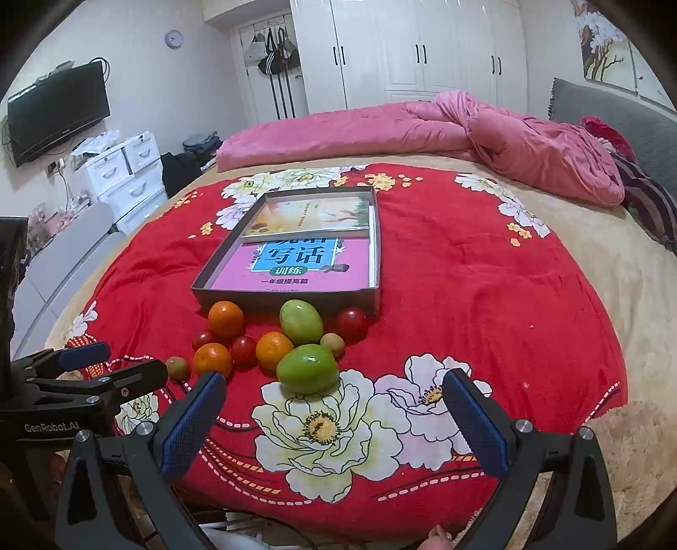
For a two-finger grasp, how wide is the big green fruit in inches?
2.0 inches

